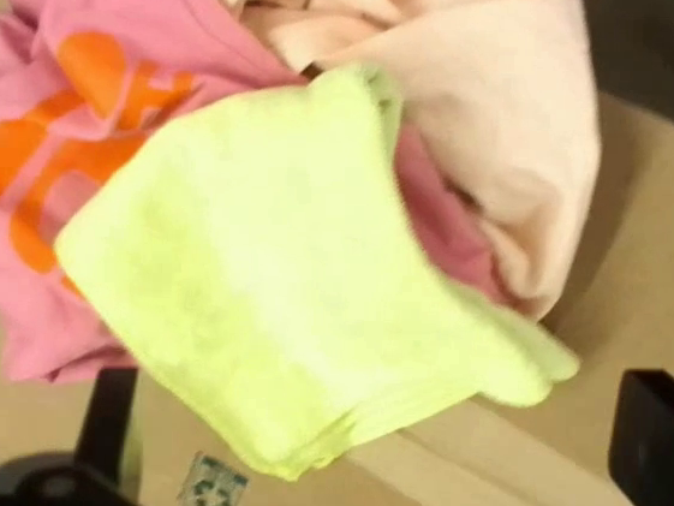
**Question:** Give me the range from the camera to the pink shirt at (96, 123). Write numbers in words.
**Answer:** Thirty-five centimetres.

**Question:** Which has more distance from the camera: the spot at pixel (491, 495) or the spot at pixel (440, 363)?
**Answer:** The spot at pixel (491, 495).

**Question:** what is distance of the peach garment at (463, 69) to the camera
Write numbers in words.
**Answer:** Thirty-three centimetres.

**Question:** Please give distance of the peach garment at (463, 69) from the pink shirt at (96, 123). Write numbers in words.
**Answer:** Fourteen centimetres.

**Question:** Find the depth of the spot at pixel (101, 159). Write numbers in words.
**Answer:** Thirty-six centimetres.

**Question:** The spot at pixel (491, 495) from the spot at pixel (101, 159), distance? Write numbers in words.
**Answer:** Twenty-four centimetres.

